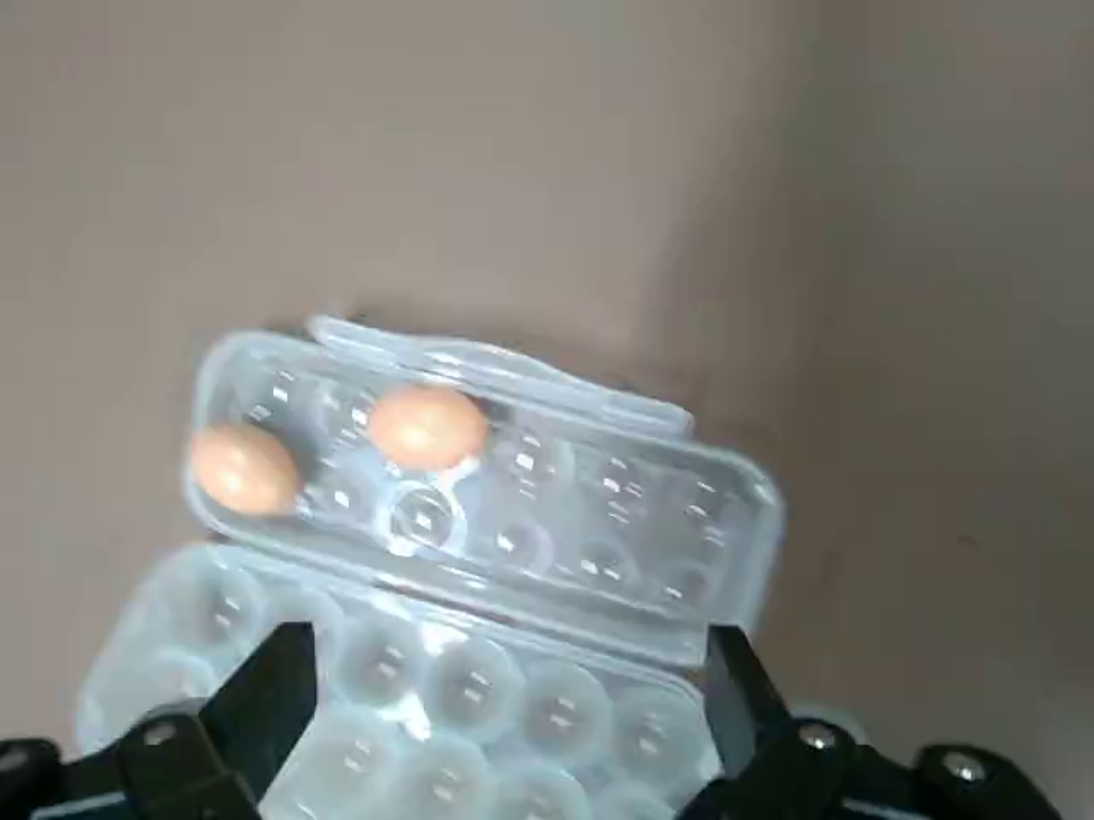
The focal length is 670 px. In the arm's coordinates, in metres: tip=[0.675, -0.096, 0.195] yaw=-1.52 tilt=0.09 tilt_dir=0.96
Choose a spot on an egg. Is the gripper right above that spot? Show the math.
Egg: pixel (428, 427)
Where the gripper would land: (566, 490)
Error right in the image ≈ -0.064 m
Error up in the image ≈ 0.035 m
Image right, in the arm's axes = (cos(yaw), sin(yaw)) = (cos(-1.52), sin(-1.52)) = (0.051, -0.999)
Image up, in the arm's axes = (-sin(yaw), cos(yaw)) = (0.999, 0.051)
Move = error right * image right + error up * image up = -0.064 * (0.051, -0.999) + 0.035 * (0.999, 0.051) = (0.032, 0.066) m
New position = tip + move = (0.675, -0.096) + (0.032, 0.066) = (0.707, -0.030) m
Length of the move = sqrt(0.032^2 + 0.066^2) = 0.073 m
Lined up (within 0.02 m)? 0.073 >= 0.02, so no
